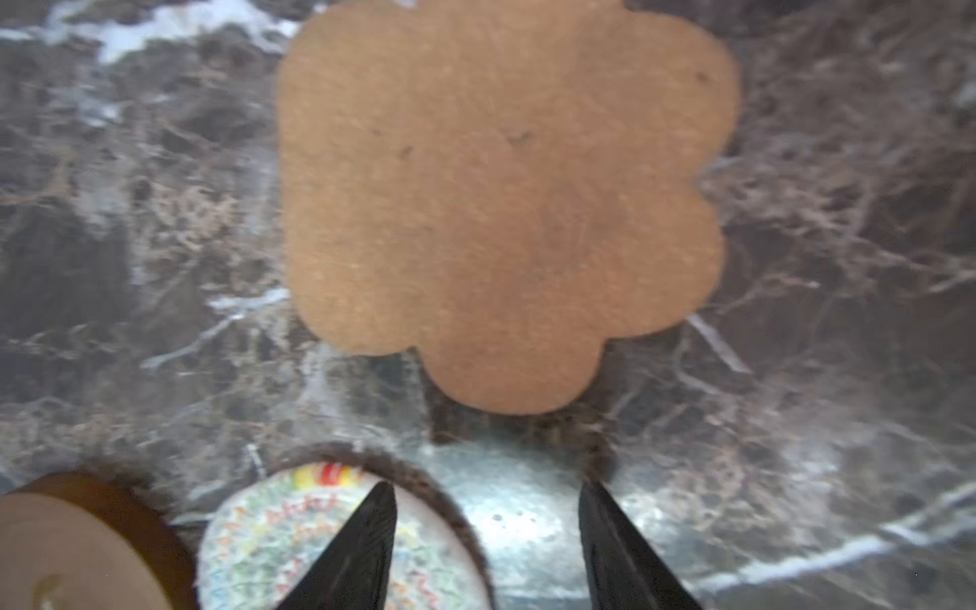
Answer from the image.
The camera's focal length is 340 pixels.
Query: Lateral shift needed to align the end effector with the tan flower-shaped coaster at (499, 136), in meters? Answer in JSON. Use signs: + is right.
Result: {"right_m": 0.006}
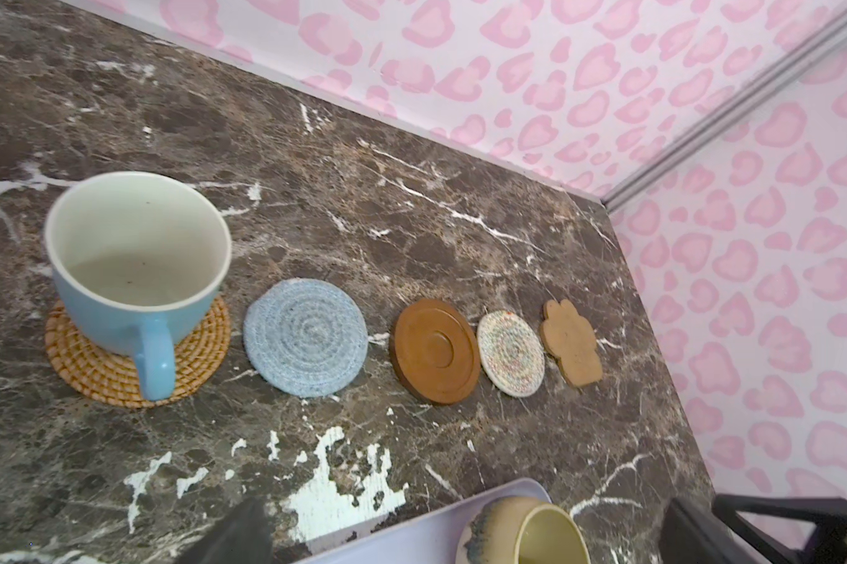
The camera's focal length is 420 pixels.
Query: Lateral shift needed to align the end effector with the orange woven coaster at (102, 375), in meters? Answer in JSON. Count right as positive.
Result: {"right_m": -0.236}
